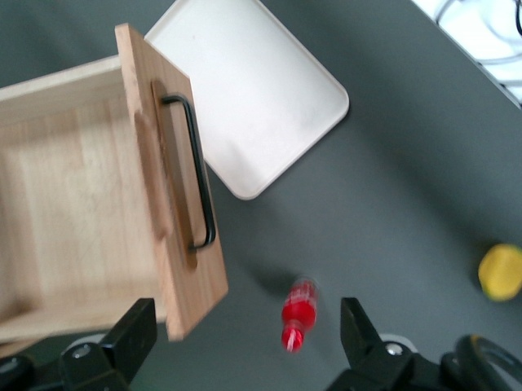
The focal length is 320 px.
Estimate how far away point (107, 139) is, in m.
0.417
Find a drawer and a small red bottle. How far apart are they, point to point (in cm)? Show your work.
Drawer: at (74, 220), depth ~ 42.8 cm
Small red bottle: at (298, 313), depth ~ 44.3 cm
Difference across the image ~ 33.6 cm
Depth difference = 44.3 - 42.8 = 1.5 cm
Straight-line distance = sqrt(difference across the image**2 + depth difference**2) = sqrt(33.6**2 + 1.5**2) = 33.6 cm
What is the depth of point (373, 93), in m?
0.541
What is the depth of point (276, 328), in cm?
59.4
